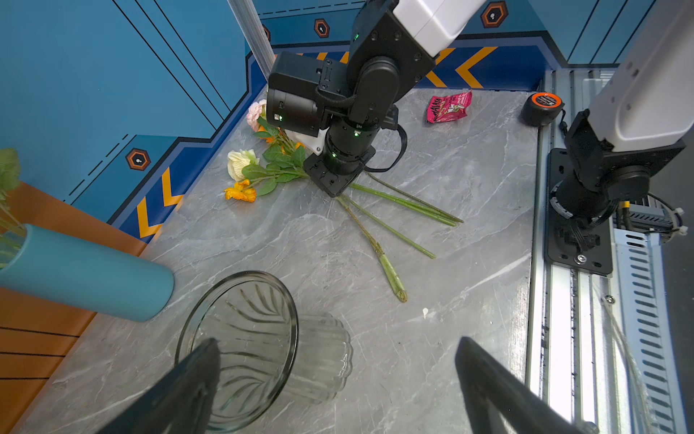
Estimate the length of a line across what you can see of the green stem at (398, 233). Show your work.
True size ≈ 18.6 cm
Edges: (346, 199), (434, 258)
Size in pixels = √((434 - 346)² + (258 - 199)²) = 106 px
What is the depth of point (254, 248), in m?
0.476
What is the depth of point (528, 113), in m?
0.450
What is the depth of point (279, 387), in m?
0.159
